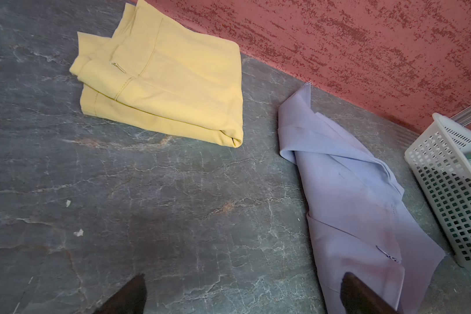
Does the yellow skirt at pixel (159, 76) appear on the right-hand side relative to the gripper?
No
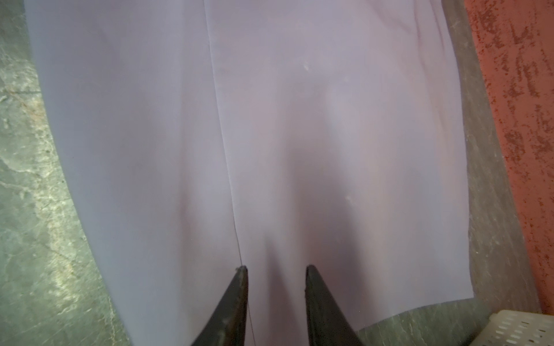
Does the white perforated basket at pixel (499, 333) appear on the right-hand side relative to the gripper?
Yes
